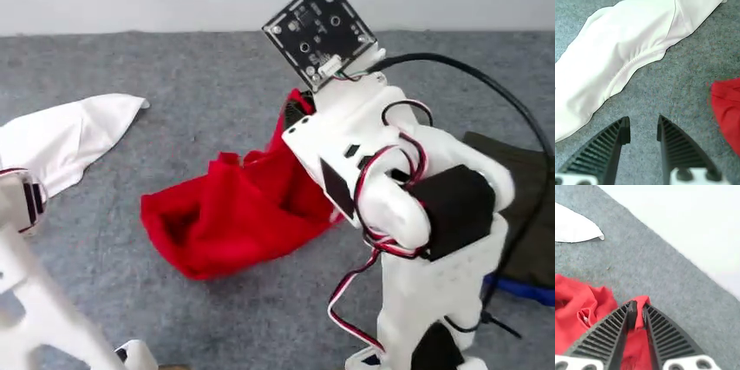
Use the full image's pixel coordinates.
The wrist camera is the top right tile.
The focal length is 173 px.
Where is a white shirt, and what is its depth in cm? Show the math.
Pixel: (621, 50)
Edge pixels: (589, 16), (635, 70)
Apparent size = √((635 − 589)² + (70 − 16)²) = 71 px
True size ≈ 11.9 cm
Distance = focal length × true size ÷ apparent size = 173 × 11.9 ÷ 71 = 29.0 cm
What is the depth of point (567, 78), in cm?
27.4
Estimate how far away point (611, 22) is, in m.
0.280
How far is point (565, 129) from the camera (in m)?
0.300
